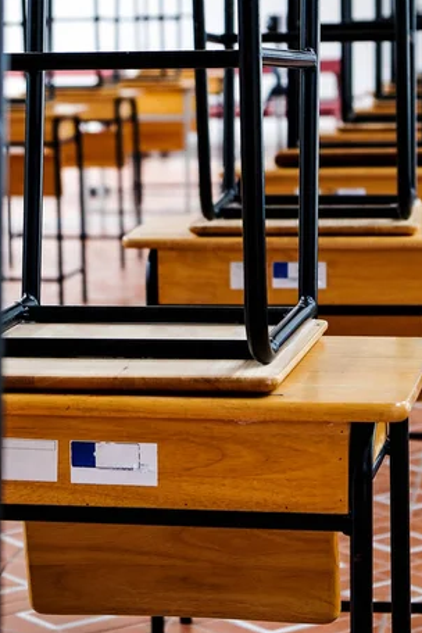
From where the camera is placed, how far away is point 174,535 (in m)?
1.99

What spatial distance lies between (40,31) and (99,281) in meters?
5.14

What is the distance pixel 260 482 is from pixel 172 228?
132 centimetres

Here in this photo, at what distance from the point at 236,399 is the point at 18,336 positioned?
1.05 feet

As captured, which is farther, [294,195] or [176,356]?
[294,195]

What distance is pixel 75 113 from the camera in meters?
6.10

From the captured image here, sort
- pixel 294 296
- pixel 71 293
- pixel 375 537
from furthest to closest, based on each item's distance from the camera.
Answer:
pixel 71 293 → pixel 375 537 → pixel 294 296

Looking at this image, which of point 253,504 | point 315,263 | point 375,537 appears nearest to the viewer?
point 253,504

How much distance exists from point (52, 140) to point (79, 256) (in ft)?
5.98

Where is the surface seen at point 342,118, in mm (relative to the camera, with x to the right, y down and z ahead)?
(489, -737, 5341)

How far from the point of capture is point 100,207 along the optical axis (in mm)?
9621

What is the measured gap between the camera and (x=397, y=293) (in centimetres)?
271

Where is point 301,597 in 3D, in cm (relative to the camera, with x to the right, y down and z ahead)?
(12, 38, 195)

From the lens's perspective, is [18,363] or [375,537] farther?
[375,537]

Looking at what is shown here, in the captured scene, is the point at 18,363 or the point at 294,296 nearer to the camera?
the point at 18,363

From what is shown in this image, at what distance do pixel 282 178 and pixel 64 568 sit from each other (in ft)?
5.82

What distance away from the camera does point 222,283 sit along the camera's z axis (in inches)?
107

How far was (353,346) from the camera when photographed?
186 cm

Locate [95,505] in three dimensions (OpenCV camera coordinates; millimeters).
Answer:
(-130, 212, 1602)

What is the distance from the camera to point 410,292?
2695 mm

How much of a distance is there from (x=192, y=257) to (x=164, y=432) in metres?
1.14

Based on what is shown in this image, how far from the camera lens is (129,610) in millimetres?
2015

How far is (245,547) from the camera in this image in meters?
1.98
